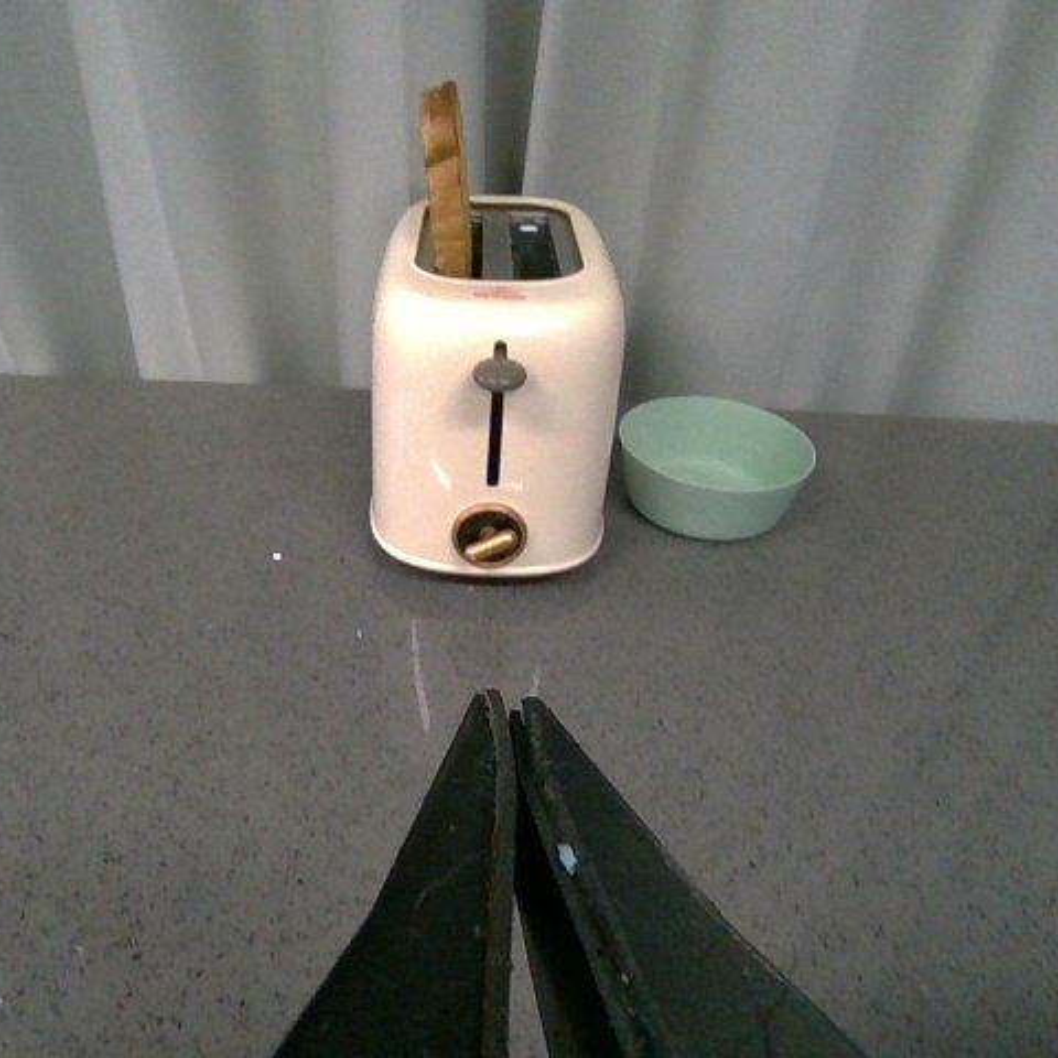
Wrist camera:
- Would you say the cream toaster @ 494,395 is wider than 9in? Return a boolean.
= false
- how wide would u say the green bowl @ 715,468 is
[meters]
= 0.112
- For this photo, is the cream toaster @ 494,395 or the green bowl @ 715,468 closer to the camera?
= cream toaster
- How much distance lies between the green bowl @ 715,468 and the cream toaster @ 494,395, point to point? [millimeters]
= 251
